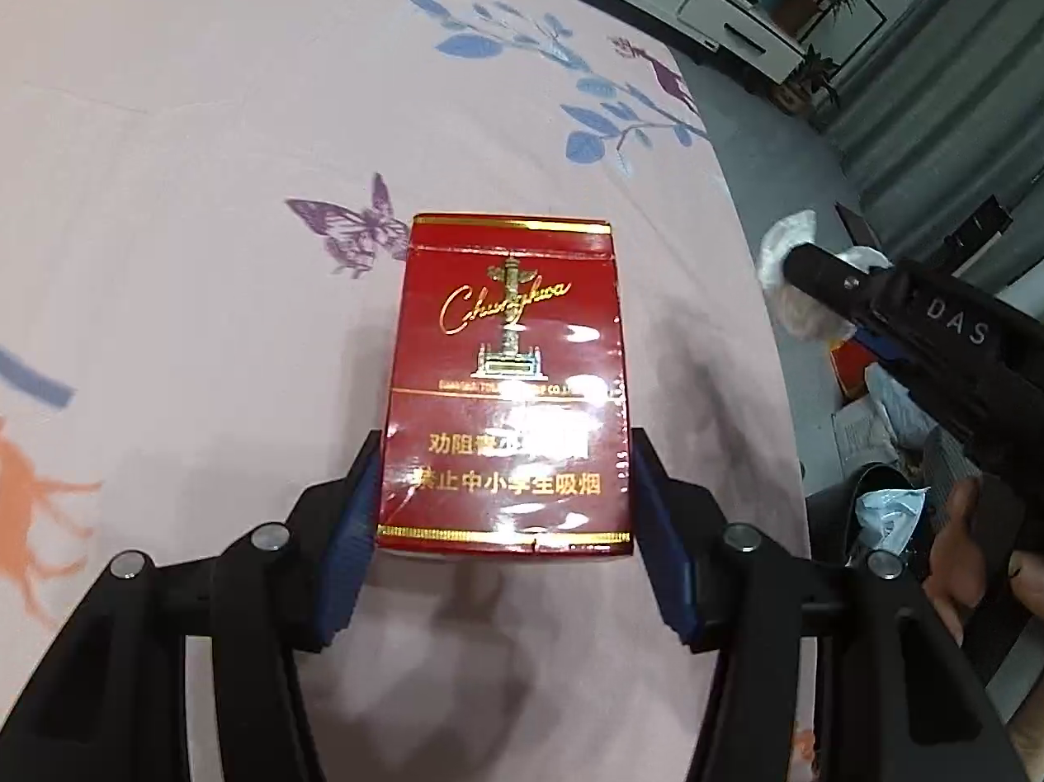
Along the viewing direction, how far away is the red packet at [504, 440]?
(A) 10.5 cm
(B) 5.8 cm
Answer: (A)
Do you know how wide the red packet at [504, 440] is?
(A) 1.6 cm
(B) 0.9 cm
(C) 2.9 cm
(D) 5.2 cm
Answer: (D)
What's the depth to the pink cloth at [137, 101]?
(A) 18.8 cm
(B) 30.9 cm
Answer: (A)
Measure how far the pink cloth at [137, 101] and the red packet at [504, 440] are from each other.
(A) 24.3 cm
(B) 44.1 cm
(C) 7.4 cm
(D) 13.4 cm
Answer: (A)
